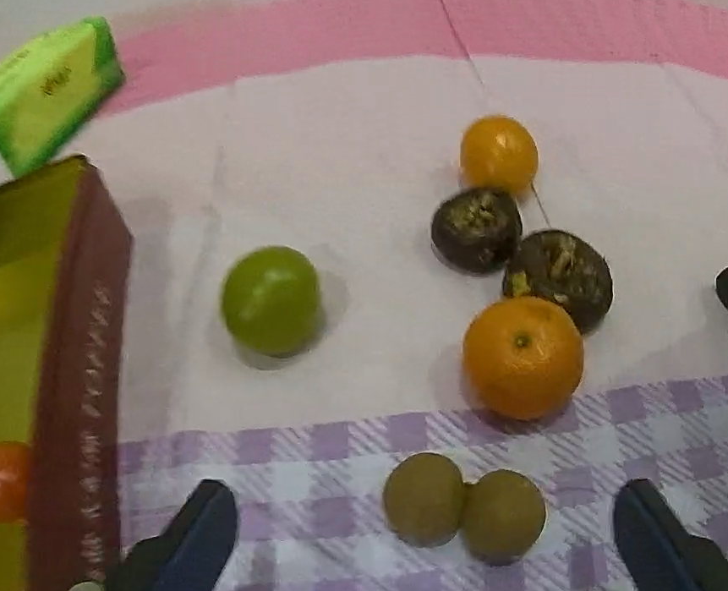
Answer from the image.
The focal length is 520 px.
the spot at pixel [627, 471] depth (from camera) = 0.15 m.
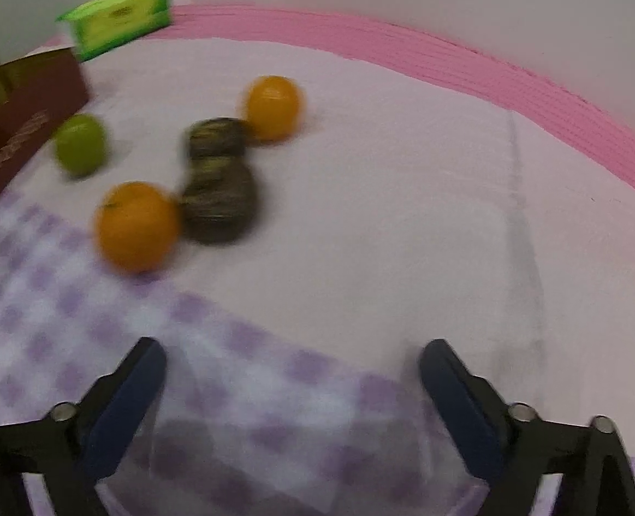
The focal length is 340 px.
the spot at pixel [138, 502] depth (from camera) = 0.08 m.
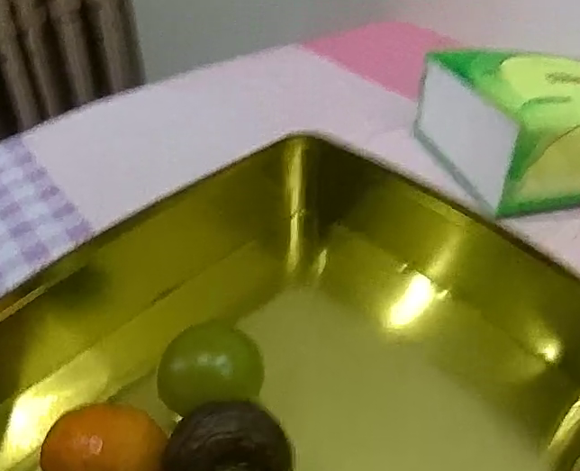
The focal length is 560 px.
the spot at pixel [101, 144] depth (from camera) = 0.35 m.
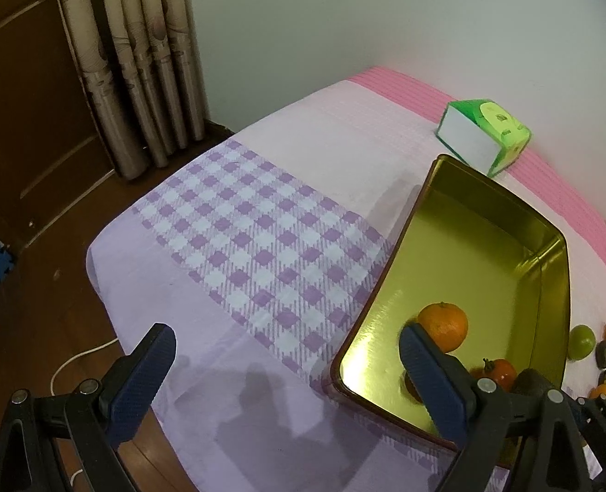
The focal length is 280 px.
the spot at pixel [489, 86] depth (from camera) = 0.37 m.
